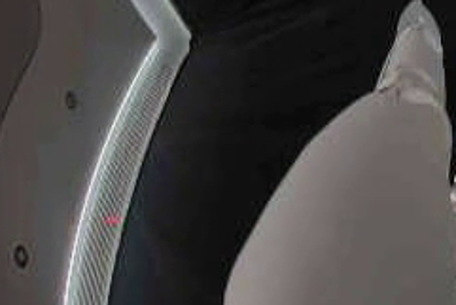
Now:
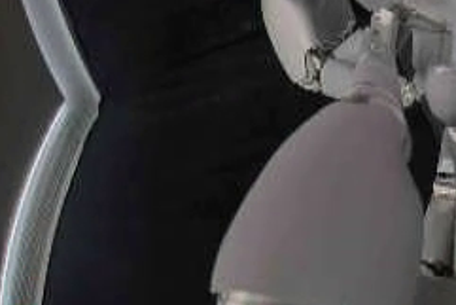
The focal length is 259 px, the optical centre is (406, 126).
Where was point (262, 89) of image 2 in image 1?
[340, 13]
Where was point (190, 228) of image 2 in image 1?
[267, 139]
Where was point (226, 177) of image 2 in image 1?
[304, 92]
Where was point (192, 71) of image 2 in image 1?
[272, 5]
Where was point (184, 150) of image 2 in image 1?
[265, 72]
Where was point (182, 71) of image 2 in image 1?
[263, 6]
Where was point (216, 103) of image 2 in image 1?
[296, 29]
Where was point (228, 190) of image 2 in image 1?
[305, 103]
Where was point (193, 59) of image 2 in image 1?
out of view
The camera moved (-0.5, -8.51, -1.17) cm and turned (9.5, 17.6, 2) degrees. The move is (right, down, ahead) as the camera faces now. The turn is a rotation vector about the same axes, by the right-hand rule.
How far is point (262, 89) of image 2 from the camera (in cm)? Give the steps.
In image 1: (340, 13)
Lens distortion: too large to triangulate
Depth ≈ 101.7 cm
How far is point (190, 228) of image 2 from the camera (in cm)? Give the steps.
In image 1: (267, 139)
Lens distortion: too large to triangulate
Depth ≈ 63.2 cm
